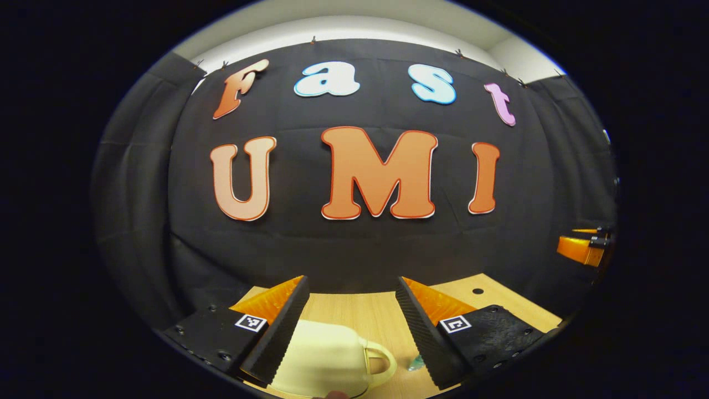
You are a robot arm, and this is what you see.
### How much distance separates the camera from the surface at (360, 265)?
approximately 0.629 meters

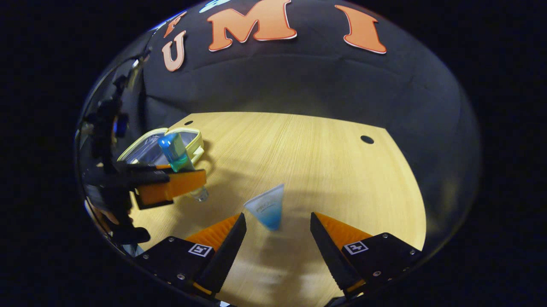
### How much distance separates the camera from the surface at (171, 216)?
approximately 0.229 meters

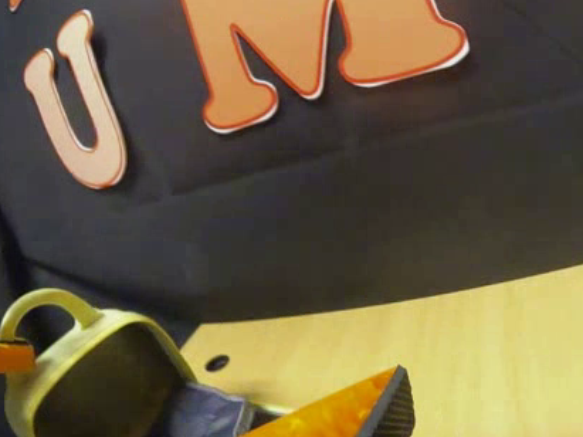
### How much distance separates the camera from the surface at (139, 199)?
approximately 0.757 meters

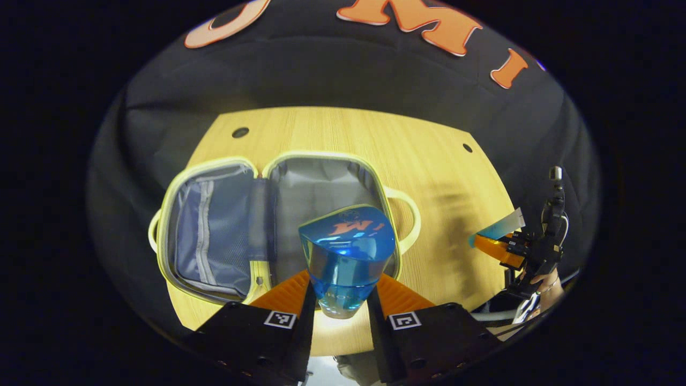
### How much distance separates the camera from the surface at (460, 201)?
approximately 0.428 meters

